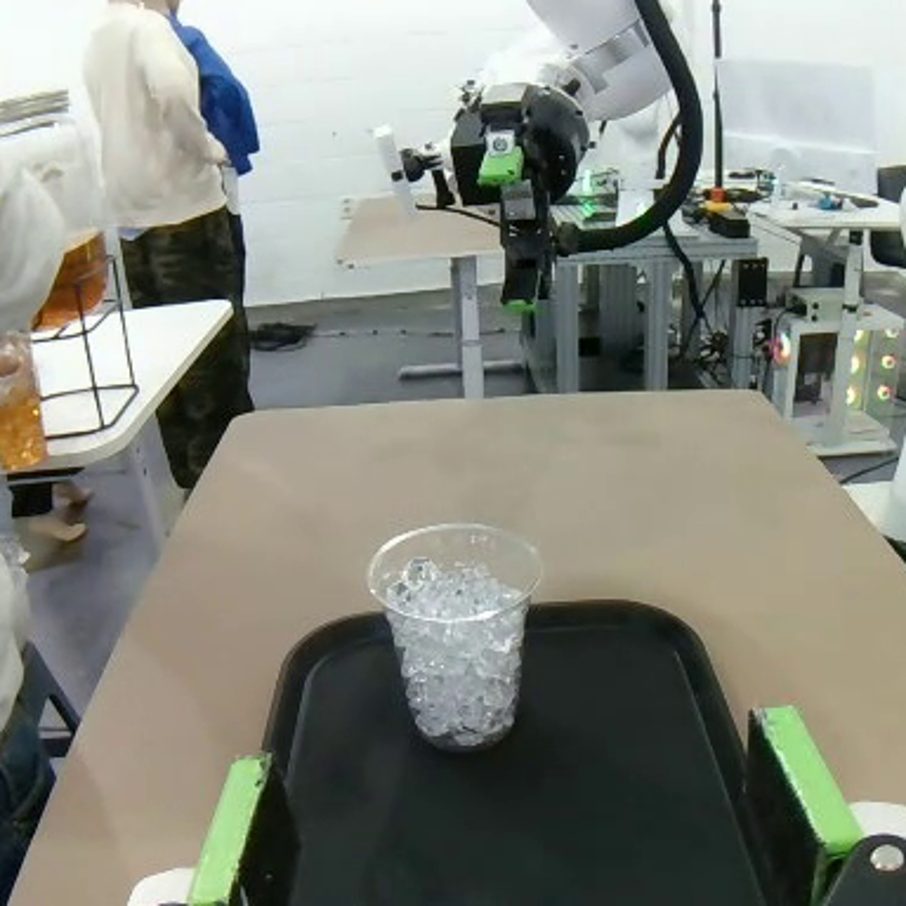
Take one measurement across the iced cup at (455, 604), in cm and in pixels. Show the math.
Real size ≈ 12.6 cm
Opposite edges: (455, 524), (455, 749)
Apparent size = 749 − 524 = 225 px
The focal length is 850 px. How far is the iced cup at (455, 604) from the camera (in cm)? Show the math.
Depth = focal length × real size ÷ apparent size = 850 × 12.6 ÷ 225 = 47.6 cm
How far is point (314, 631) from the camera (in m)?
0.54
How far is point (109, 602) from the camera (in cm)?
202.6
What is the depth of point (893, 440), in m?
2.83
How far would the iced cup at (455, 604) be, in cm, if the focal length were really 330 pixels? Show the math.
Depth = focal length × real size ÷ apparent size = 330 × 12.6 ÷ 225 = 18.5 cm
